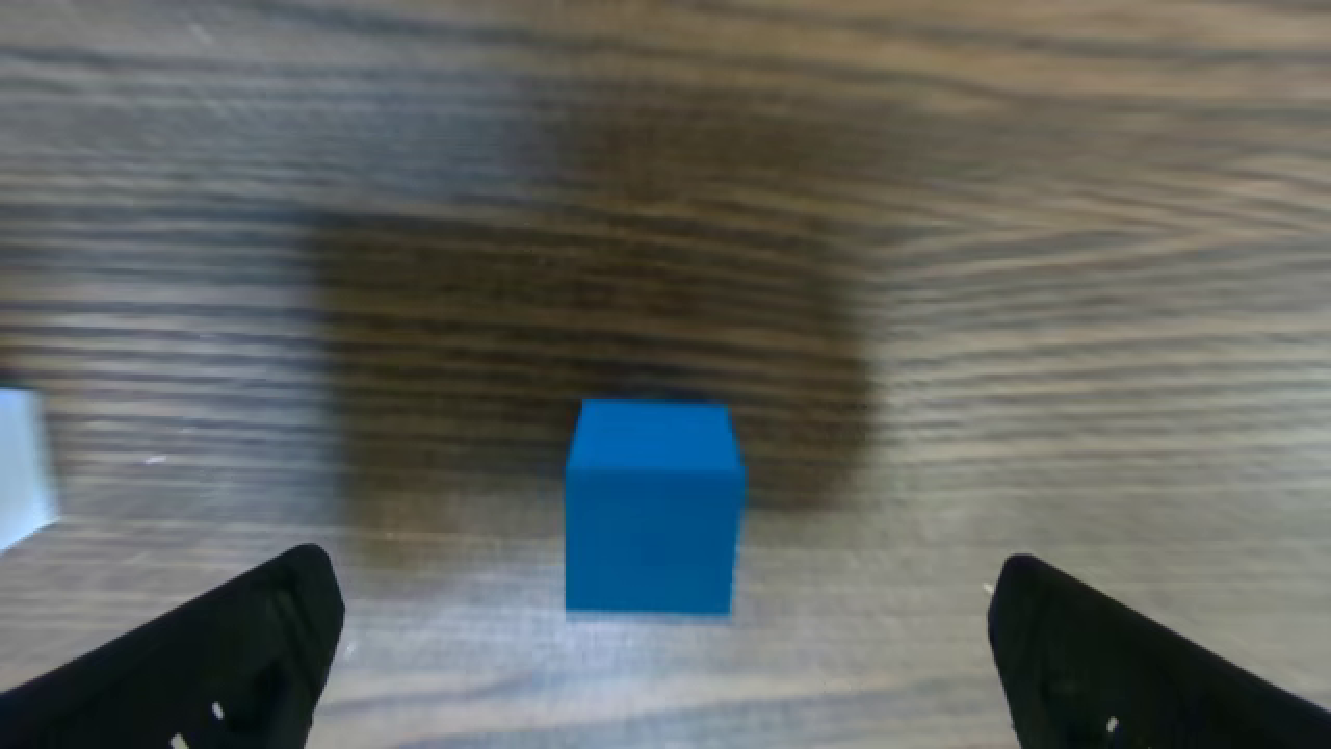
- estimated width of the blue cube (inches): 1
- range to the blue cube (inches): 4
